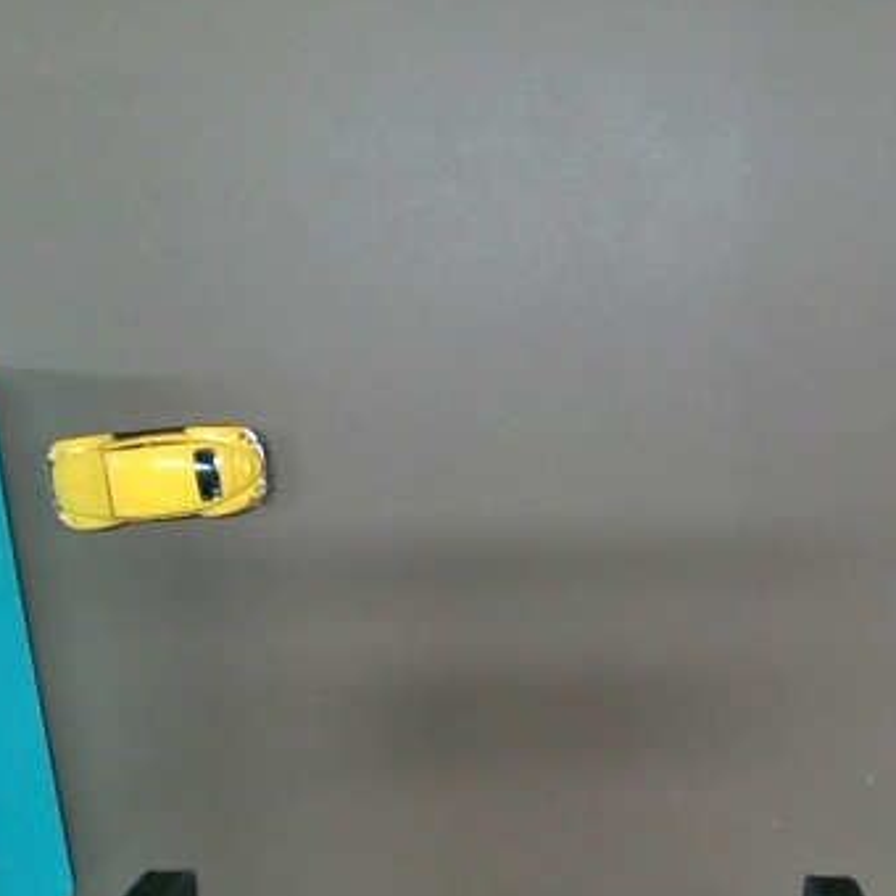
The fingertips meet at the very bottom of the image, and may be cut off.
my fingertips and the yellow car, less than 900 mm apart? -> yes
